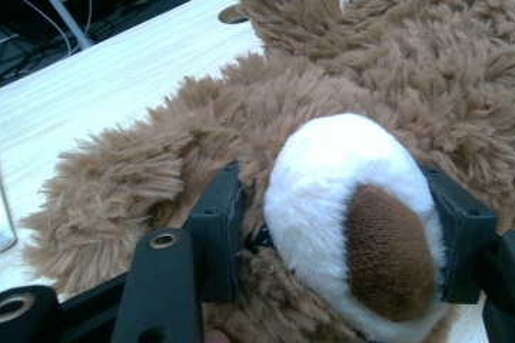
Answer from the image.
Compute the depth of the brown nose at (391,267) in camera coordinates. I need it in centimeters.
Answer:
7.6 centimeters
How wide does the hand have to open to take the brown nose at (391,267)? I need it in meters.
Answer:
0.021 meters
